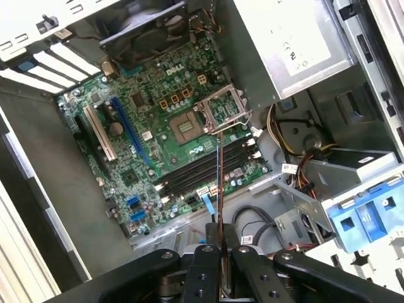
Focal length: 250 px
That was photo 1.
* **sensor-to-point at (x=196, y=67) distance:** 371 millimeters
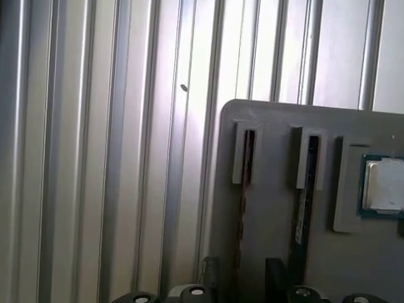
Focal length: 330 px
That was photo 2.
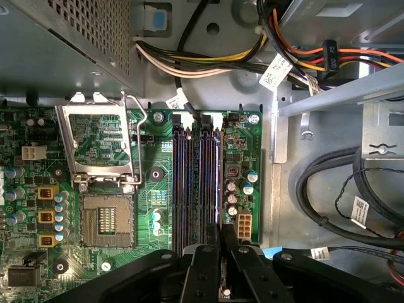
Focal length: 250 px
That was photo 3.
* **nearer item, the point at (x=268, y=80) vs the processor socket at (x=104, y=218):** the point at (x=268, y=80)
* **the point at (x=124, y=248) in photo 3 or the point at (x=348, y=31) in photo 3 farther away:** the point at (x=124, y=248) in photo 3
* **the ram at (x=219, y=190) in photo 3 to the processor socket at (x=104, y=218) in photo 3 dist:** 92 millimeters
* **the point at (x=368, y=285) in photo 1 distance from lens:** 84 millimeters
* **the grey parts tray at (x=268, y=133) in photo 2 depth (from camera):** 202 millimeters
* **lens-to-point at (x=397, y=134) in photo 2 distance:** 198 millimeters
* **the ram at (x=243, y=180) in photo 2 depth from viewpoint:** 196 millimeters
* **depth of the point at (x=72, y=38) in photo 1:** 239 millimeters
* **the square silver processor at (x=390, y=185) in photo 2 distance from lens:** 189 millimeters
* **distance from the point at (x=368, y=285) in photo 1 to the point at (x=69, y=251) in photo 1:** 238 millimeters
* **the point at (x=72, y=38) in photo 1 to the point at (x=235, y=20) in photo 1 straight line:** 161 millimeters
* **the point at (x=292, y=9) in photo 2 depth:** 207 millimeters
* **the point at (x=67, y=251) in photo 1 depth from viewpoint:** 230 millimeters
